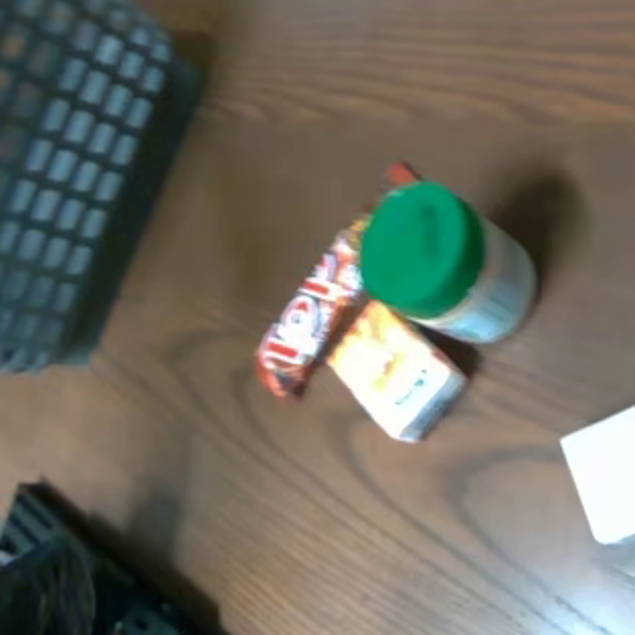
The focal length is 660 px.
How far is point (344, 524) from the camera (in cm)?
41.3
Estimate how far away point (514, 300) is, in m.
0.351
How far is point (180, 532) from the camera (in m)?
0.503
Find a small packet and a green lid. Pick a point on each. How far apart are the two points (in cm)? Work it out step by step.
Small packet: pixel (401, 377), depth ≈ 37.7 cm
Green lid: pixel (423, 237), depth ≈ 31.8 cm
Offset across the image ≈ 7.2 cm
Depth offset = 37.7 - 31.8 = 5.9 cm
Distance = √(offset across the image² + depth offset²) = √(7.2² + 5.9²) = 9.3 cm
